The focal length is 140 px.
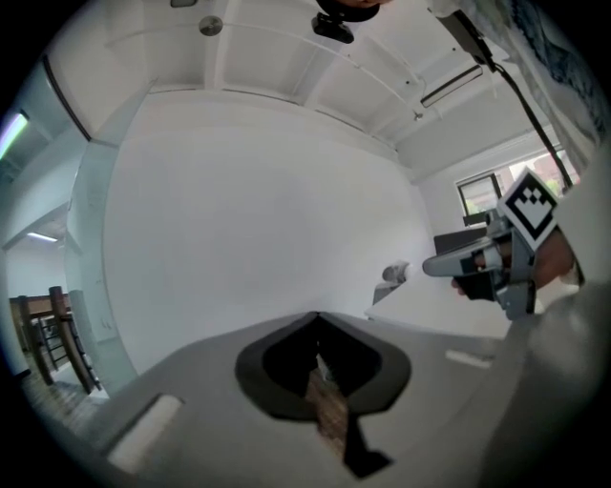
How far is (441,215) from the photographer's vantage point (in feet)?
7.324

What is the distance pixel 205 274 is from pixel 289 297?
1.986 ft

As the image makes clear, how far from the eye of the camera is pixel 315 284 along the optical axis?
113.6 cm

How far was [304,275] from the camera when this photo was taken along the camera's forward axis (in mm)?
1104

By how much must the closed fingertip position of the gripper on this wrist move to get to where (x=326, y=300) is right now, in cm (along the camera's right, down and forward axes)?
(12.5, 45.3, 104.9)

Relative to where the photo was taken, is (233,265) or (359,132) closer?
(233,265)

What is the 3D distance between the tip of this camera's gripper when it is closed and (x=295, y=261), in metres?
0.994

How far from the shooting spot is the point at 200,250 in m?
0.802

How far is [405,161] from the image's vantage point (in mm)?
2421

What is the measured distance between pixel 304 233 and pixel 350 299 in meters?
0.763

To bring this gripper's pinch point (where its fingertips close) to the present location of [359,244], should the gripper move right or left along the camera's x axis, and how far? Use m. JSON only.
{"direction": "right", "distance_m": 0.481}

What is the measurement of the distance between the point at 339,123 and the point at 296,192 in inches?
61.86

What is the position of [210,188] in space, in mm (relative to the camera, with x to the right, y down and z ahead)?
(-725, -382, 879)

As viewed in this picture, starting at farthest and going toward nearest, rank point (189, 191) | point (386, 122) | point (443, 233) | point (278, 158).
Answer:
point (443, 233)
point (386, 122)
point (278, 158)
point (189, 191)

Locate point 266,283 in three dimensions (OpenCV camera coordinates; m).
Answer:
(-0.313, 0.301, 0.969)

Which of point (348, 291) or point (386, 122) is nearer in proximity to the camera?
point (348, 291)

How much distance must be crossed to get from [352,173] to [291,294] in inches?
56.17

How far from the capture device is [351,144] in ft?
6.044

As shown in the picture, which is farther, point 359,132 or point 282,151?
point 359,132

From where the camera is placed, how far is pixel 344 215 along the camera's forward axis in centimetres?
137.9

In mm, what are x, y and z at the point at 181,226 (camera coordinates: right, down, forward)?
(-858, -98, 763)

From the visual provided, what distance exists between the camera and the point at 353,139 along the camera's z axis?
189.1 centimetres

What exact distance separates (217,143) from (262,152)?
0.391m

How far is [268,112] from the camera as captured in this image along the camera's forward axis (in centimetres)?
130.5

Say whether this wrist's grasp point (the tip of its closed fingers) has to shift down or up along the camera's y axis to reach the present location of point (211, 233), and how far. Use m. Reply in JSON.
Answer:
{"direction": "up", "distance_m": 0.101}

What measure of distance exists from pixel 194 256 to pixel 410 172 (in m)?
3.453

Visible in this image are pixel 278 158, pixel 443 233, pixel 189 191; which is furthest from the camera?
pixel 443 233
